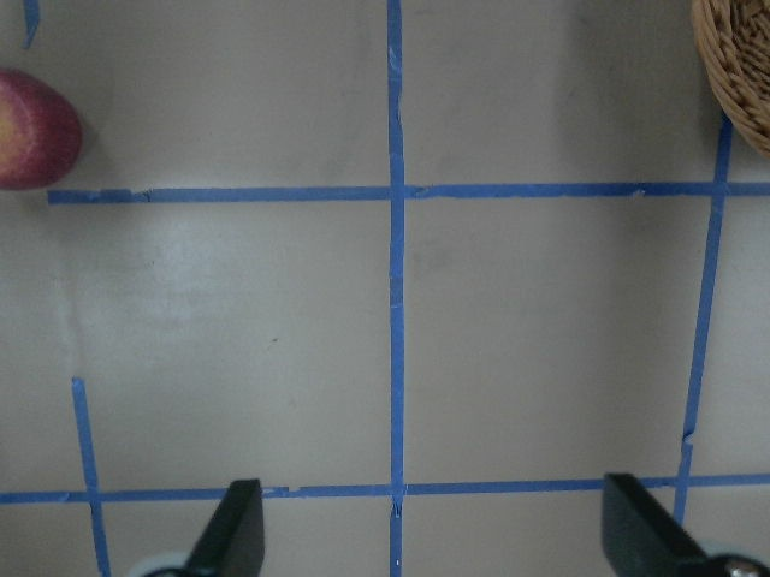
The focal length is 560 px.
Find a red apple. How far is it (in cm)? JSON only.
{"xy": [41, 132], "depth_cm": 33.7}
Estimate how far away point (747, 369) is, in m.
0.445
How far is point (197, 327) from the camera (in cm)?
42.3
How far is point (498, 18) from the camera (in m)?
0.378
